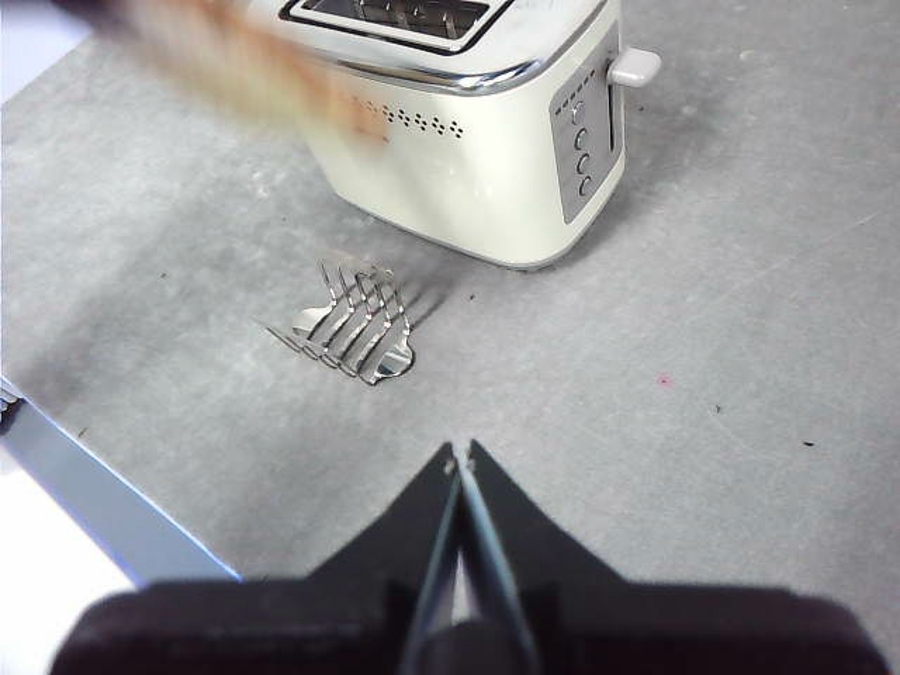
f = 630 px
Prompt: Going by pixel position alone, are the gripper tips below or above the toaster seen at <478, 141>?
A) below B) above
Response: A

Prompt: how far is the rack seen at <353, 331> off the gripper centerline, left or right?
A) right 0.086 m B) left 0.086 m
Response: B

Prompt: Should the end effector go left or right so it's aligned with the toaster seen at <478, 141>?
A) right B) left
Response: A

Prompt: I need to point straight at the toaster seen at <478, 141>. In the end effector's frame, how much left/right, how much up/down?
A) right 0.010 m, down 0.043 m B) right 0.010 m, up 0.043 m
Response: B

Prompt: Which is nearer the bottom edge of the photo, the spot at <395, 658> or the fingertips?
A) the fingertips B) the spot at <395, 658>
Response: B

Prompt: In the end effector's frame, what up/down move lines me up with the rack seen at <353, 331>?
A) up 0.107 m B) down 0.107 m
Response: B

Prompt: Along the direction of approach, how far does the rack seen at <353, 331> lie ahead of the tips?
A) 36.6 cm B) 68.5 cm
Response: A

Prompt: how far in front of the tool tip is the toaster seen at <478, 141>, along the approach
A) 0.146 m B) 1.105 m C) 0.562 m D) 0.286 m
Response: D

